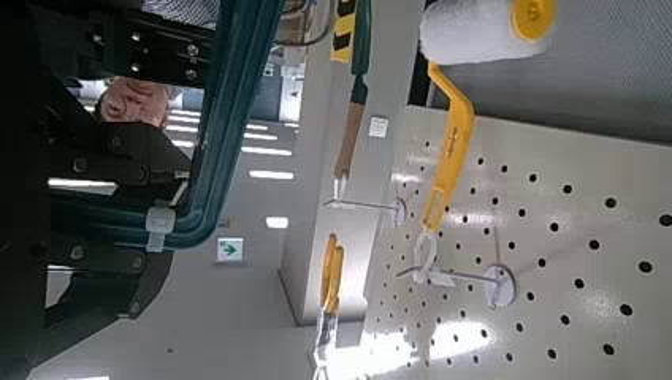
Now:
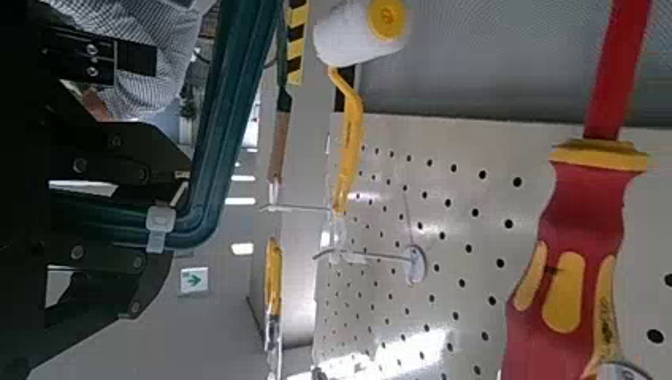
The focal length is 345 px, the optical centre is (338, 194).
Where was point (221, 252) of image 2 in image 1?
[256, 224]
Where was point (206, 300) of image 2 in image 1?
[241, 269]
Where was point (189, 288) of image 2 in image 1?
[225, 257]
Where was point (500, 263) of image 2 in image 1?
[625, 310]
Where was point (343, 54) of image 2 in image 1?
[461, 53]
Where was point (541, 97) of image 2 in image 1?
out of view
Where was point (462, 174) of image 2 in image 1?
[579, 198]
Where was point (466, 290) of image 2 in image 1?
[570, 329]
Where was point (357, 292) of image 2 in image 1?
[420, 300]
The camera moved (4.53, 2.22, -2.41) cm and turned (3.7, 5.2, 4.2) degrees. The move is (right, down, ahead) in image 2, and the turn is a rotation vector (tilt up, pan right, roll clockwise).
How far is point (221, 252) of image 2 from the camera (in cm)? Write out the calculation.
Match in image 1: (256, 224)
Lens distortion: small
Without the rotation = (256, 224) rotated by (-3.7, -5.2, -4.2) degrees = (225, 255)
Disparity in x = 225 - 221 = 4 px, too small to triangulate
Depth by eye ≈ 295.7 cm
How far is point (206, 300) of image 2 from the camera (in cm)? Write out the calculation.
Match in image 1: (241, 269)
Lens distortion: small
Without the rotation = (241, 269) rotated by (-3.7, -5.2, -4.2) degrees = (211, 304)
Disparity in x = 211 - 206 = 5 px, too small to triangulate
Depth by eye ≈ 277.6 cm
